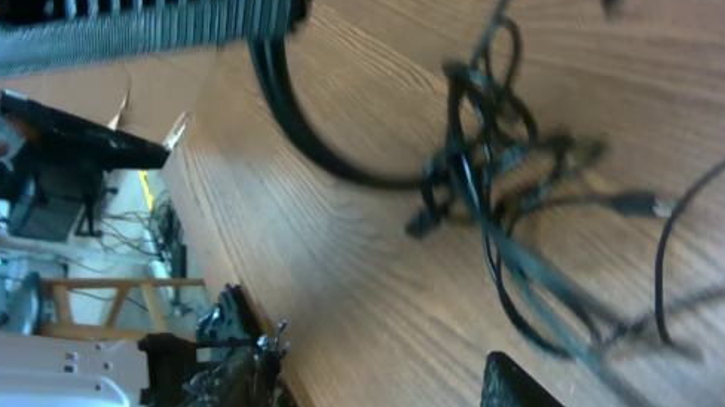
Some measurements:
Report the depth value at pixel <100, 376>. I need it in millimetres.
Approx. 404mm.
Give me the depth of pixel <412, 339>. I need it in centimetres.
Approx. 43.5cm.
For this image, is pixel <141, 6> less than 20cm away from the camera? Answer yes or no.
Yes.
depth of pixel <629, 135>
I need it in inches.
Approx. 13.4in.
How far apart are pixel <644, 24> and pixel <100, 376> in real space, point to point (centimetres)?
Approx. 51.3cm.
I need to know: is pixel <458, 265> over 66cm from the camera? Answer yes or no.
No.
